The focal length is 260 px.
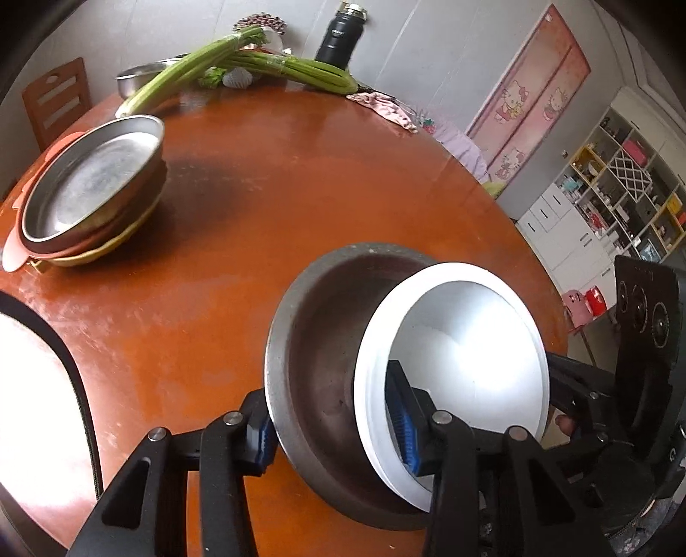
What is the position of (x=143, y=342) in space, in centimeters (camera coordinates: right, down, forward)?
(-10.9, 2.4, 11.6)

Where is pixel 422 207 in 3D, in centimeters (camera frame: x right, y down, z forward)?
(10.1, -11.4, 29.8)

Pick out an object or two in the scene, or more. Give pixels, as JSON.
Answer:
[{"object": "tilted nested bowls", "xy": [343, 364]}]

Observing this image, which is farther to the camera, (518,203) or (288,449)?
(518,203)

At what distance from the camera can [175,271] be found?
14.6 centimetres

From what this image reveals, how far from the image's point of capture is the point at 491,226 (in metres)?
0.364

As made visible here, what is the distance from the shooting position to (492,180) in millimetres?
1827

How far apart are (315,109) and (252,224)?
37.8 centimetres

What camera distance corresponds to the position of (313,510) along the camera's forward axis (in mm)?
100

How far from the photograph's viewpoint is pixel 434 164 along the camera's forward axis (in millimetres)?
431

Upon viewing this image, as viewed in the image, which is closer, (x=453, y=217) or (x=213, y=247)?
(x=213, y=247)

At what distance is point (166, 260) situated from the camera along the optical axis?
14.7cm

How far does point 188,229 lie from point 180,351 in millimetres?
95

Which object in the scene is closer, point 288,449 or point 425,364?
point 288,449

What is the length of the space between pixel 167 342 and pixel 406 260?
0.463 feet

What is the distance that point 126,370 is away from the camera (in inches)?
4.04

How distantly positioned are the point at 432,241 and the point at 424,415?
21.9 cm

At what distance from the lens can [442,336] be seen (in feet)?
0.466
